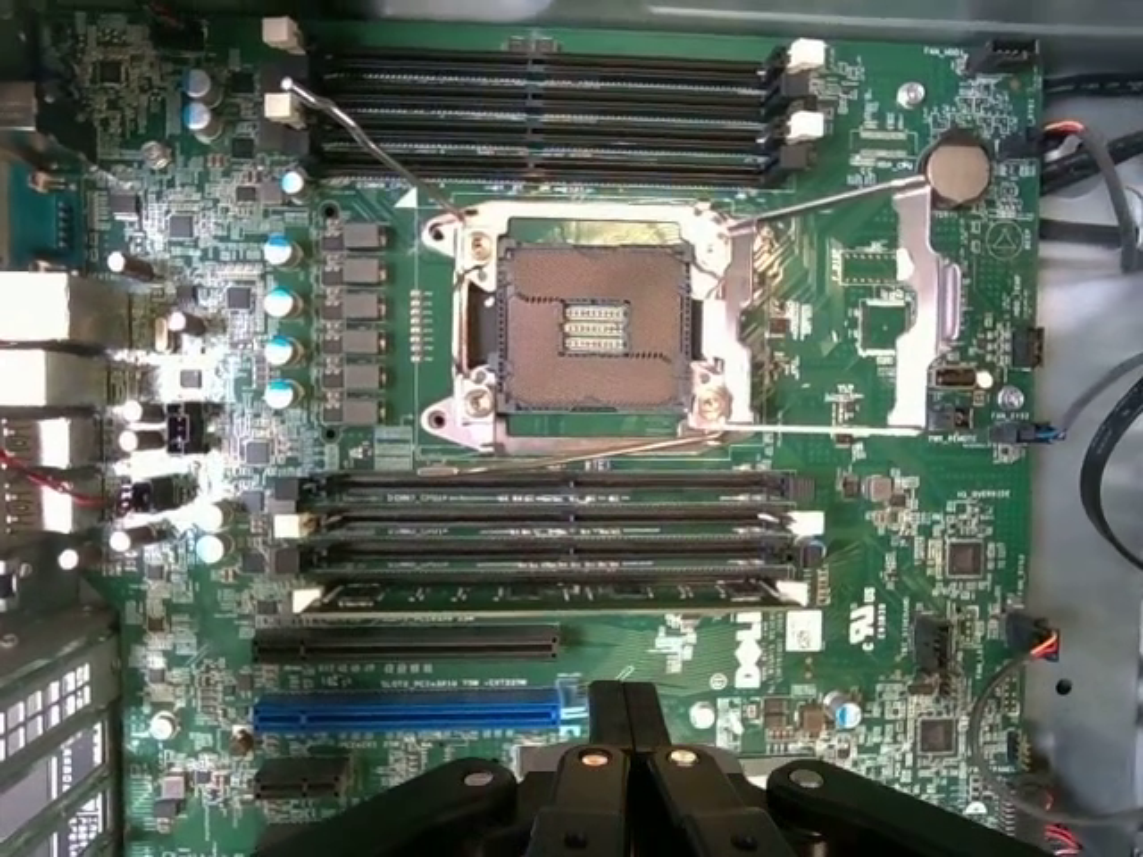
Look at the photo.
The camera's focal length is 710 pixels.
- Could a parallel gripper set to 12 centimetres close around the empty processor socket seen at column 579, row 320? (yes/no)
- yes
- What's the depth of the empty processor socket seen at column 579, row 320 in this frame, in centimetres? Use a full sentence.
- The camera is separated from the empty processor socket seen at column 579, row 320 by 21.6 centimetres.
